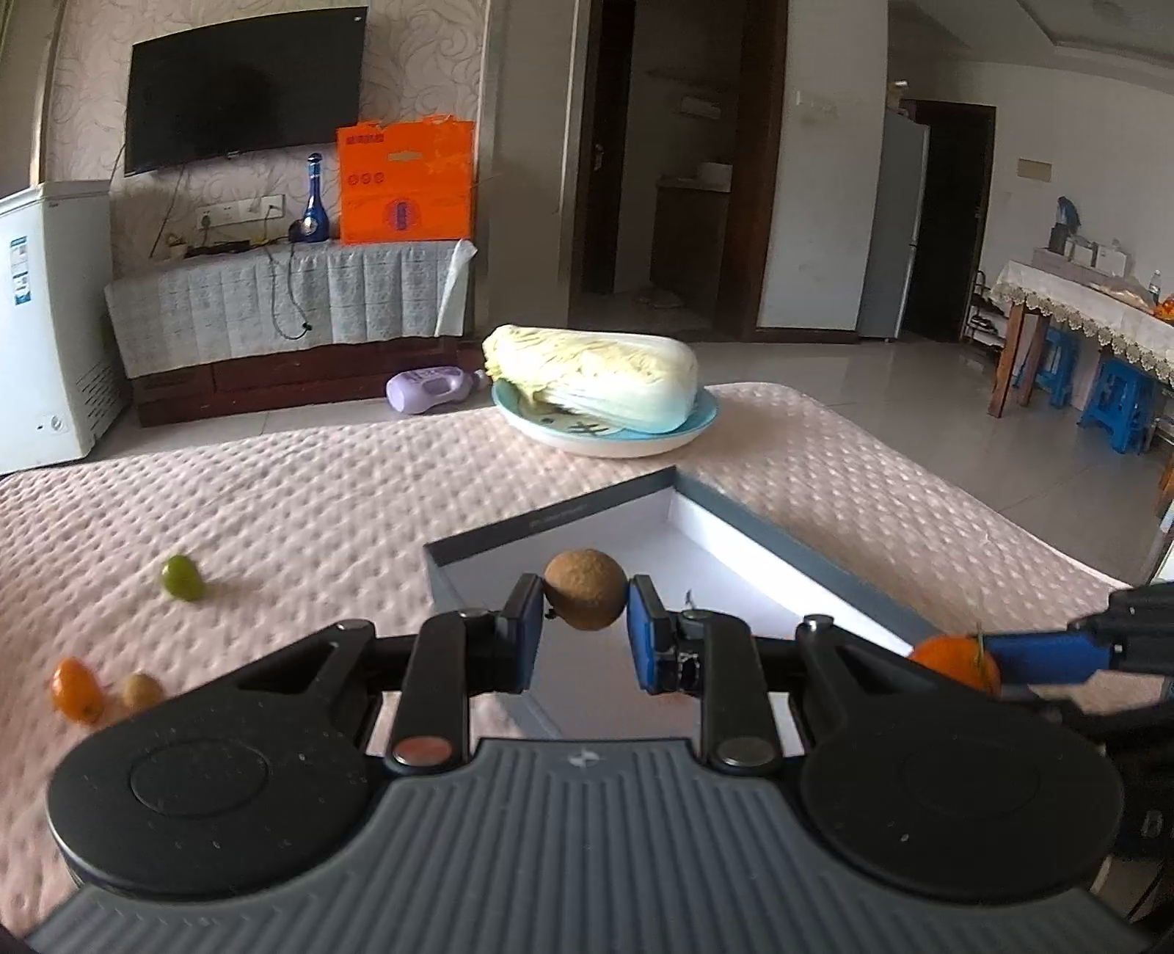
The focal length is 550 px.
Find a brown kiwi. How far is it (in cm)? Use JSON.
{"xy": [585, 581], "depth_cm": 14.9}
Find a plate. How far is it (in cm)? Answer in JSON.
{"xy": [593, 442], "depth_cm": 41.7}
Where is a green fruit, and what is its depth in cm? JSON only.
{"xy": [181, 577], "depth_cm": 24.9}
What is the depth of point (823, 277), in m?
2.677
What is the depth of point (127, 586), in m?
0.250
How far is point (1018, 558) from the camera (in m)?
0.336
